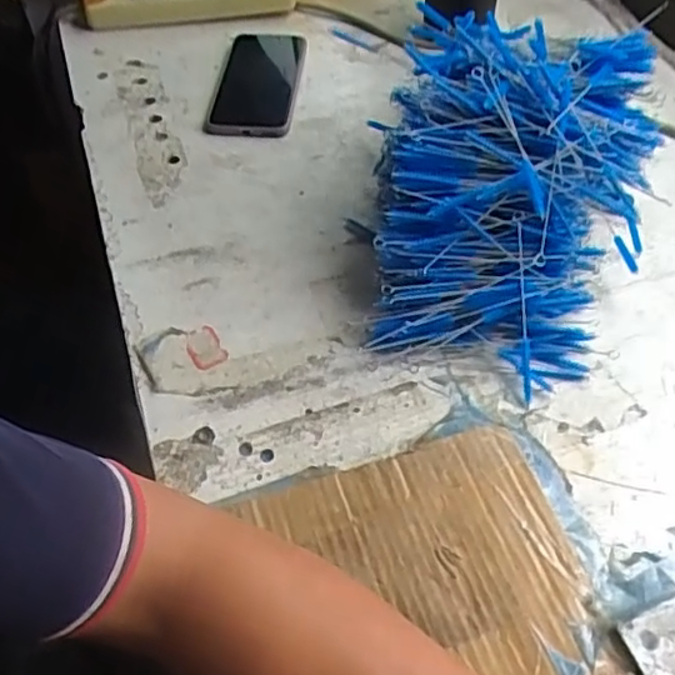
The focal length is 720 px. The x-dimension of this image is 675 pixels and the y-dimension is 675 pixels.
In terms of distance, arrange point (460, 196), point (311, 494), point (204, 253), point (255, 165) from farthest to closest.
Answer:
point (255, 165) > point (204, 253) > point (460, 196) > point (311, 494)

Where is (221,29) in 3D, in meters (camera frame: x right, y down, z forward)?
(-0.127, -0.340, 0.785)

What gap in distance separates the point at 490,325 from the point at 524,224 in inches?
2.86

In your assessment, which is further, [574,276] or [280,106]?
[280,106]

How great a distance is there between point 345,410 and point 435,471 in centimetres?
7.3

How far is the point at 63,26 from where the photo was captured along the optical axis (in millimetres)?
819

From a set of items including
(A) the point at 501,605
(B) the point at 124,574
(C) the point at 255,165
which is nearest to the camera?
(B) the point at 124,574

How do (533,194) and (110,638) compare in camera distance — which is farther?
(533,194)

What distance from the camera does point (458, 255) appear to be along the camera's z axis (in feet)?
1.631

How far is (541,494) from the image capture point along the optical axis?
44.2cm

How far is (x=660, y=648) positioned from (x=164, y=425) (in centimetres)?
31.2

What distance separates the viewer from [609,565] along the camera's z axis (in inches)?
16.44

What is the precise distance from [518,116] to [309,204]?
0.624ft

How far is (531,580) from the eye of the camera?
1.340 feet

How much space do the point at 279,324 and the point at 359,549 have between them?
17.9 cm

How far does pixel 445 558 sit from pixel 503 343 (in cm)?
15.9

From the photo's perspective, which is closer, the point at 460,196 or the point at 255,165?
the point at 460,196

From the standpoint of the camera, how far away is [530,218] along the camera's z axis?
0.492 meters

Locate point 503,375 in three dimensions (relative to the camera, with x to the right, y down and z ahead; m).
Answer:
(0.114, 0.026, 0.501)

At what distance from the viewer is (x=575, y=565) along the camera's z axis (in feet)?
1.361

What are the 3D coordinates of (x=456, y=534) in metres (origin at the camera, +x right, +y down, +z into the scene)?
(0.069, 0.114, 0.426)

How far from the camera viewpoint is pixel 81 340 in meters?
1.271

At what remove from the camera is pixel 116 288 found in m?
0.551
